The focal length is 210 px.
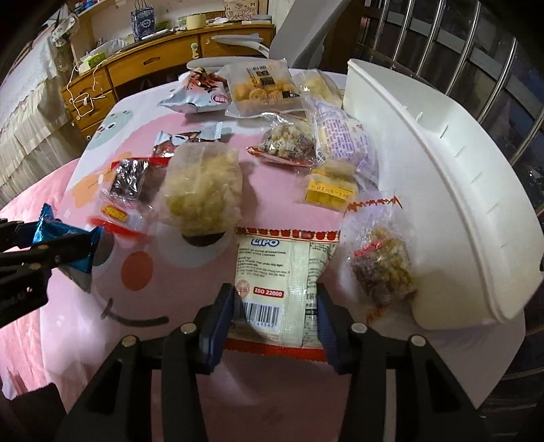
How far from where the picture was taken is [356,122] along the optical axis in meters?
0.16

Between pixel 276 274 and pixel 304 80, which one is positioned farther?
pixel 304 80

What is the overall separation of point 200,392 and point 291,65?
2.200 ft

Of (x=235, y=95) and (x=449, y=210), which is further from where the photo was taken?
(x=235, y=95)

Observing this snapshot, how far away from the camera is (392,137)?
0.469 feet

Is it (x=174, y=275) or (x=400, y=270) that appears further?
(x=174, y=275)

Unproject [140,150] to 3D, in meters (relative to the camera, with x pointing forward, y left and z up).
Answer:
(0.210, 0.168, 0.106)

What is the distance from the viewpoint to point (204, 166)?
0.15 meters

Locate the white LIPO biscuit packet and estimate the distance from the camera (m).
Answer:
(275, 272), 0.113 m

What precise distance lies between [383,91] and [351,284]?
17.3 cm

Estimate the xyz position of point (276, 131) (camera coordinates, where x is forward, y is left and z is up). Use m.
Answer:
(0.180, -0.003, 0.097)

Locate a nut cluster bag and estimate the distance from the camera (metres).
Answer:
(384, 272), 0.125 metres

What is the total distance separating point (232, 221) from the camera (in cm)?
14.7

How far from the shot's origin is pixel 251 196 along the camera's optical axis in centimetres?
17.9

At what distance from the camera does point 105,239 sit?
15.4 centimetres

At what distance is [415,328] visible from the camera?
129 mm

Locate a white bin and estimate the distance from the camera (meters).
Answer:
(441, 184), 0.094 meters

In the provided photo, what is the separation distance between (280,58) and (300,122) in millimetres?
636

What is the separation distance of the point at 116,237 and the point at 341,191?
8.20 inches

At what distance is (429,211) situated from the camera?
111mm
